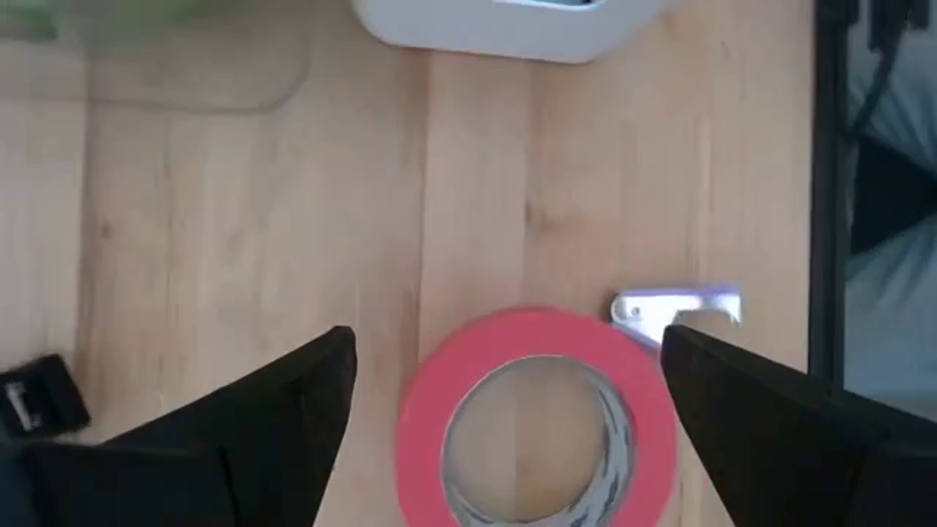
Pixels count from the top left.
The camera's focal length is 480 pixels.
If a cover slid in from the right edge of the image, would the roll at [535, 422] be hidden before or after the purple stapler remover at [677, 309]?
After.
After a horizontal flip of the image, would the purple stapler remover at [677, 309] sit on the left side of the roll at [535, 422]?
Yes.
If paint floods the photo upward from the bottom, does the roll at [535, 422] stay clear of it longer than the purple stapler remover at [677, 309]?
No.
